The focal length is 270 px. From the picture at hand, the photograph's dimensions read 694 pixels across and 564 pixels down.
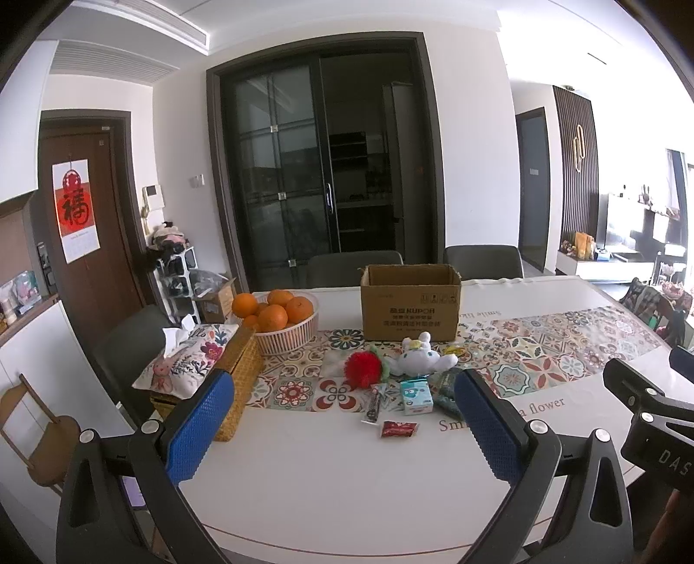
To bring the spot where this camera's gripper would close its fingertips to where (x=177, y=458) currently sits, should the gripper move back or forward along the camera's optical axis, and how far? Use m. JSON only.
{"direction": "back", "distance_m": 0.069}

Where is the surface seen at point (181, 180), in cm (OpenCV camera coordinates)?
(-126.6, -89.0, 165.7)

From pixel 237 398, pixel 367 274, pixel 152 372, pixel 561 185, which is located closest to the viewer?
pixel 152 372

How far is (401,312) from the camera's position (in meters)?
0.61

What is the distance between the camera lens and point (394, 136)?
1.64 meters

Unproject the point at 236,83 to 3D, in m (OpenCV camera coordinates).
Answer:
(-0.804, -1.576, 1.404)

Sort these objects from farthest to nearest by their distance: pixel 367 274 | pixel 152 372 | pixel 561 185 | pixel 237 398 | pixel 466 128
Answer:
pixel 561 185 → pixel 466 128 → pixel 367 274 → pixel 237 398 → pixel 152 372

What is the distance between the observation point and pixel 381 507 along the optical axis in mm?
282

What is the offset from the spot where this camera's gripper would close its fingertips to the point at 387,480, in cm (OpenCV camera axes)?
(6.5, 23.9, 19.2)

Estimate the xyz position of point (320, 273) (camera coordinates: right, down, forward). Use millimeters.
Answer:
(-88, -81, 1021)

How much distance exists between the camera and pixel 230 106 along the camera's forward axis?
148.6cm

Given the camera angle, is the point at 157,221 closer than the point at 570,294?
No

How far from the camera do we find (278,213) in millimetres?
1834

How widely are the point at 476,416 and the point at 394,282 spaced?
657 millimetres

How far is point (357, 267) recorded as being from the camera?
1002 millimetres

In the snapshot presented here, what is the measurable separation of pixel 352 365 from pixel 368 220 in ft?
10.77

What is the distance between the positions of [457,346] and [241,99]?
2060 mm

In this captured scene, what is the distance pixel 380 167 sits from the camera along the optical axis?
3341 millimetres

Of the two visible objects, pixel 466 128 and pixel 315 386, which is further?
pixel 466 128

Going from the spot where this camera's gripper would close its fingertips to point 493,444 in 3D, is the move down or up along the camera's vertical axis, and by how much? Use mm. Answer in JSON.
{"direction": "down", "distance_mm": 17}

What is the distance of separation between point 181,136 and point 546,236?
398.1 cm

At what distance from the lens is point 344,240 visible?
12.118 feet

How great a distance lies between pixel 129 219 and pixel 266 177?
110.1cm

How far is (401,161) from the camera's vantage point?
5.621 feet

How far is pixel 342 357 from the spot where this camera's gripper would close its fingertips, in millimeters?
503

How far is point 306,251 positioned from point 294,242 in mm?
106

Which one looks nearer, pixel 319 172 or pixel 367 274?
pixel 367 274
